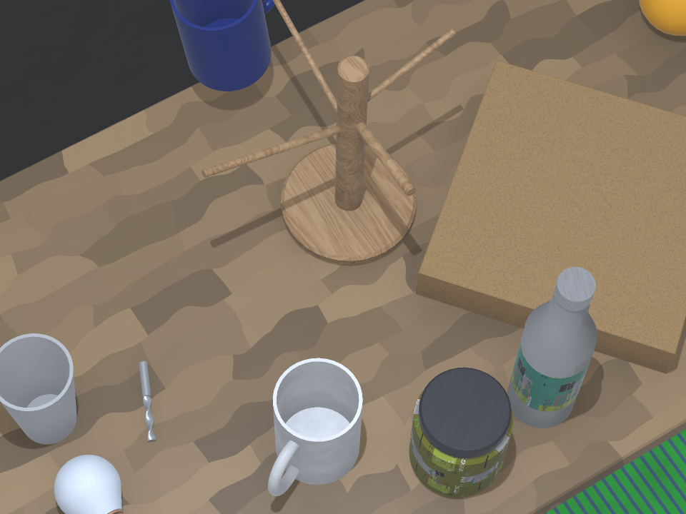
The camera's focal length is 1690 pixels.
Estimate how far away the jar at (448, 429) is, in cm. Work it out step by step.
Physical size ≈ 8.0 cm
Edge pixels: (413, 420), (507, 444)
Size in the image = √((507 - 413)² + (444 - 420)²) = 97 px
Depth = focal length · physical size / size in the image = 1690 · 8.0 / 97 = 139.4 cm
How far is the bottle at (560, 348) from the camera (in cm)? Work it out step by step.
Physical size ≈ 5.8 cm
Edge pixels: (522, 335), (590, 358)
Size in the image = √((590 - 522)² + (358 - 335)²) = 72 px
Depth = focal length · physical size / size in the image = 1690 · 5.8 / 72 = 136.1 cm
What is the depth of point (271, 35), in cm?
200.3
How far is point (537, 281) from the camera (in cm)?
151.2
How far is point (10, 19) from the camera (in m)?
1.705
